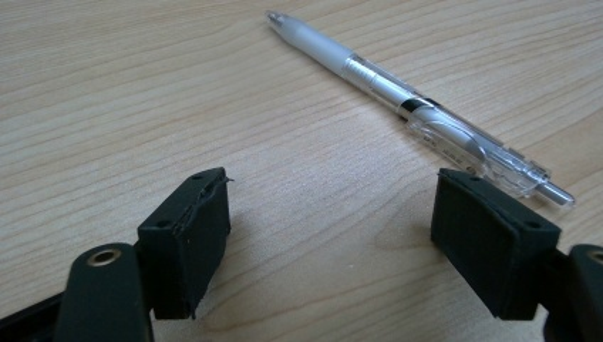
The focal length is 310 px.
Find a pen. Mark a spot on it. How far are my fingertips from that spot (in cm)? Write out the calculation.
Where the fingertips would meet: pixel (327, 191), depth: about 11.4 cm
Pen: pixel (478, 153), depth: about 11.3 cm
Ahead = object depth - fingertip depth = 11.3 - 11.4 = -0.1 cm
Right of the fingertips: about 5.6 cm
Down from the fingertips: about -1.4 cm
Distance = sqrt(ahead^2 + right^2 + down^2) = sqrt((-0.1)^2 + 5.6^2 + (-1.4)^2) = 5.8 cm
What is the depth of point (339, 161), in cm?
11.9
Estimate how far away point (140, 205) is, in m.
0.109
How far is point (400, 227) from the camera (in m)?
0.106
